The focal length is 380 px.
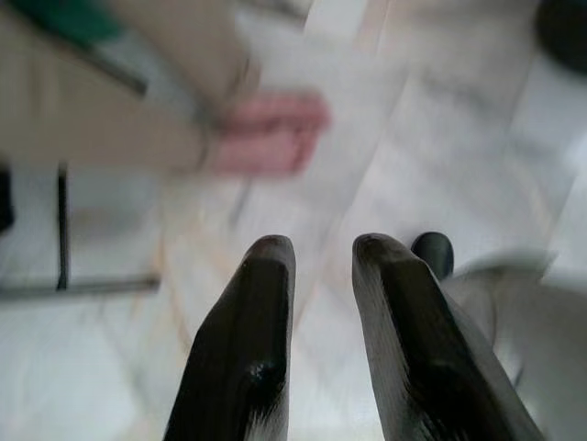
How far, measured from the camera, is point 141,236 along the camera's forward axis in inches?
29.90

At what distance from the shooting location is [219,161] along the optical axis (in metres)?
0.653

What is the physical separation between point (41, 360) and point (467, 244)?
2.935 ft

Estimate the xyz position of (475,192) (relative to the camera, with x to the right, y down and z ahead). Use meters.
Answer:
(0.308, -0.042, 0.646)

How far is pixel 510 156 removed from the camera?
0.649 m

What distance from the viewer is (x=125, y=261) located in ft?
2.499

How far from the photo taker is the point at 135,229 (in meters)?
0.768

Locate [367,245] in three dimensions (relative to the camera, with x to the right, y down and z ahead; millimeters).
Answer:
(17, 7, 89)

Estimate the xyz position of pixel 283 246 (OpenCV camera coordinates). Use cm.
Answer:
(-0.3, 0.7, 9.3)

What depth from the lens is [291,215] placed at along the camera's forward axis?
684mm

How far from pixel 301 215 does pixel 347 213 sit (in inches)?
3.26

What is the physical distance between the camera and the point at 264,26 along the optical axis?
0.776 meters

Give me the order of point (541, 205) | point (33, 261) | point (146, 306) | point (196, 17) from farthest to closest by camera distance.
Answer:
point (33, 261)
point (146, 306)
point (541, 205)
point (196, 17)

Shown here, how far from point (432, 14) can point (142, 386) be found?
0.907 meters

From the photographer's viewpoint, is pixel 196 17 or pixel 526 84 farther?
pixel 526 84

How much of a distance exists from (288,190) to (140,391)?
1.564 feet

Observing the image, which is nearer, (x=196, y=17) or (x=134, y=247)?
(x=196, y=17)

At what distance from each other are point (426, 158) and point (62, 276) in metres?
0.633

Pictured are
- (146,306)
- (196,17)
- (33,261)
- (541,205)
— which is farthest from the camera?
(33,261)

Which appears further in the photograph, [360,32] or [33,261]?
[33,261]

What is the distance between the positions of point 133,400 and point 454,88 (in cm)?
84.2

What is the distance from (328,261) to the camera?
661mm

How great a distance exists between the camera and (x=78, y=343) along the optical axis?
77.1 centimetres
